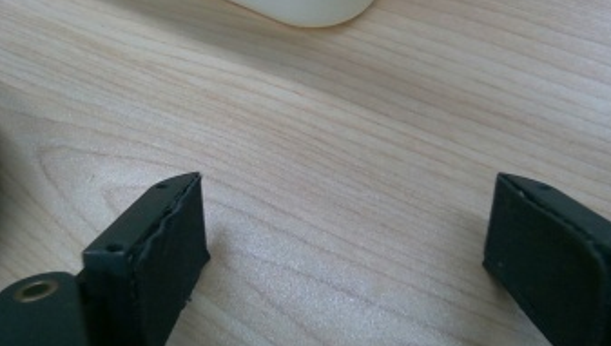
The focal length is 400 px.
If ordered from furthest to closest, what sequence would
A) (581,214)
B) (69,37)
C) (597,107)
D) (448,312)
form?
(69,37), (597,107), (448,312), (581,214)

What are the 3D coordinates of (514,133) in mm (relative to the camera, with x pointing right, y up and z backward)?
(64, 12, -120)

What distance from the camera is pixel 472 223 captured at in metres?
0.105

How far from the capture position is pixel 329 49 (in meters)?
0.139

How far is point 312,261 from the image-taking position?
0.333 feet

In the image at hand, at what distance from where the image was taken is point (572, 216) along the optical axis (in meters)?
0.066

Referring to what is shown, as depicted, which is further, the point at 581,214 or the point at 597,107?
the point at 597,107

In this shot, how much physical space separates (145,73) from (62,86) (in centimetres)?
2.8

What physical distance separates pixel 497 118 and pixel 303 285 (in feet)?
0.261

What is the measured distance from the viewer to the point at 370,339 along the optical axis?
9.2cm

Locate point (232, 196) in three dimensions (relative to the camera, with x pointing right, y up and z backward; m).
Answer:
(-0.020, -0.007, -0.111)

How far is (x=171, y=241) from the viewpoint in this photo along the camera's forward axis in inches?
2.81

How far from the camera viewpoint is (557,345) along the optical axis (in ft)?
0.220

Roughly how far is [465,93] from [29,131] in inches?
5.50

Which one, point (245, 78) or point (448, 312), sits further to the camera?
point (245, 78)

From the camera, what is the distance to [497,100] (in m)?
0.126

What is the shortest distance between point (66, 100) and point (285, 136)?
7.4cm

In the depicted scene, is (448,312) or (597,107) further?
(597,107)

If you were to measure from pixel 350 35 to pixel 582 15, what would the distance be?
0.089m

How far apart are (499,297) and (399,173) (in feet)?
0.135

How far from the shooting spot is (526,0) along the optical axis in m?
0.150

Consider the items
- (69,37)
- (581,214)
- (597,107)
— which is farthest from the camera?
(69,37)

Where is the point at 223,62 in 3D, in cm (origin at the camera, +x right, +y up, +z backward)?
(-2.8, 3.8, -13.7)
